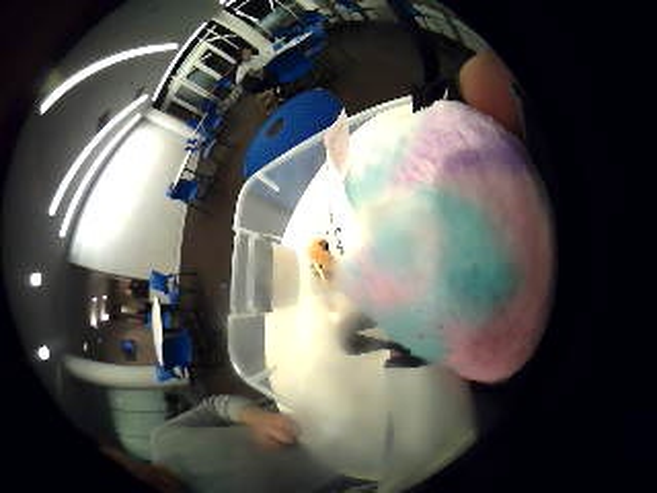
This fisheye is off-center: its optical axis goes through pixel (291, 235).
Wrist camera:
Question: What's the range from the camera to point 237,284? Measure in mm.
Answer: 207 millimeters.

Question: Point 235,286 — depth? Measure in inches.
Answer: 8.0 inches.

